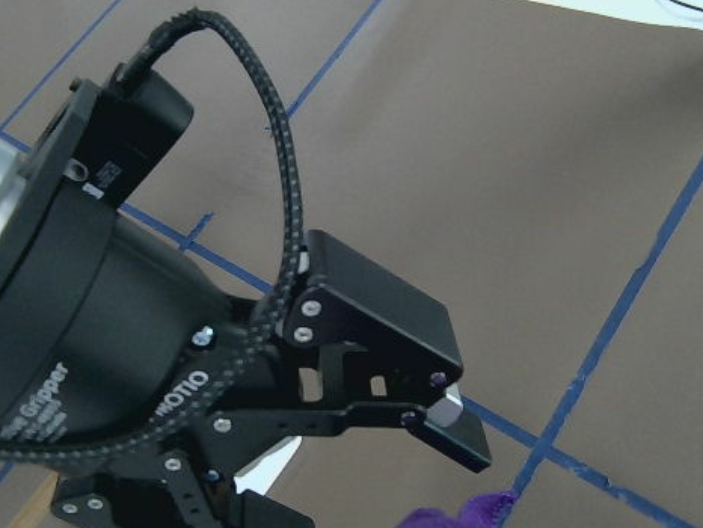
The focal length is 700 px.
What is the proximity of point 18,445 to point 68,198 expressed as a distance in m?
0.073

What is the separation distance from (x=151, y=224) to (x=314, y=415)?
0.572 meters

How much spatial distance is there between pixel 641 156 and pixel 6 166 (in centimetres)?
55.6

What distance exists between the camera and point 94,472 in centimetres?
23.3

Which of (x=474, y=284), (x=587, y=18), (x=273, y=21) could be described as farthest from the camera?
(x=273, y=21)

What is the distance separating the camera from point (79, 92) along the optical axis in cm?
21.5

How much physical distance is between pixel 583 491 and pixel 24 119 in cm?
82.4

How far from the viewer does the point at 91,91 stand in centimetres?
22.0

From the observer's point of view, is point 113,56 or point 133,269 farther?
point 113,56

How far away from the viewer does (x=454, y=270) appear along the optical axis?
24.20 inches

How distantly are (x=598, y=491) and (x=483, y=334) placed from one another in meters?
0.145

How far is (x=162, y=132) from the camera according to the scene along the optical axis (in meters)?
0.260

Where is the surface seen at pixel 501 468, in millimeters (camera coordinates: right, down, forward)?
(110, 151, 520)

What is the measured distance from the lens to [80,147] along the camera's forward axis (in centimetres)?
25.7

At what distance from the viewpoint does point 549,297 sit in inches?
22.66

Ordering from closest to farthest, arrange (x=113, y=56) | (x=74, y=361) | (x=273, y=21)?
(x=74, y=361)
(x=273, y=21)
(x=113, y=56)

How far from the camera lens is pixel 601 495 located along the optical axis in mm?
492

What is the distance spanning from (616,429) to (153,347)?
1.326ft

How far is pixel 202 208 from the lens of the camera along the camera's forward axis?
742 millimetres

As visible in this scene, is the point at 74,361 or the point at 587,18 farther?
the point at 587,18

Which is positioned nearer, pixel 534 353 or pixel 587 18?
pixel 534 353

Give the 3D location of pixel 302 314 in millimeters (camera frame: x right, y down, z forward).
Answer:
(-15, 16, 216)

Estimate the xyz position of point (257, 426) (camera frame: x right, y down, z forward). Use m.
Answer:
(-0.032, 0.054, 0.232)
